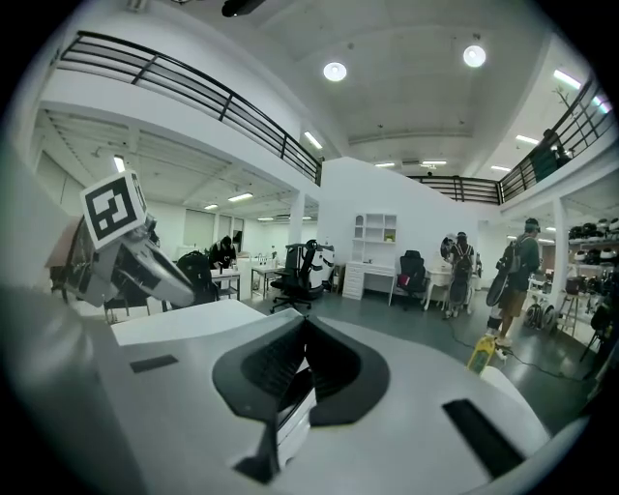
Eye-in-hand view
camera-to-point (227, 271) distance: 2.4 m.
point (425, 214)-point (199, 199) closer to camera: Point (425, 214).
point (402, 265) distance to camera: 2.8 m.
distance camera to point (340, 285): 3.2 m.
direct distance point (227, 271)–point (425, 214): 4.2 m.
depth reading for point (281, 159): 3.0 m.
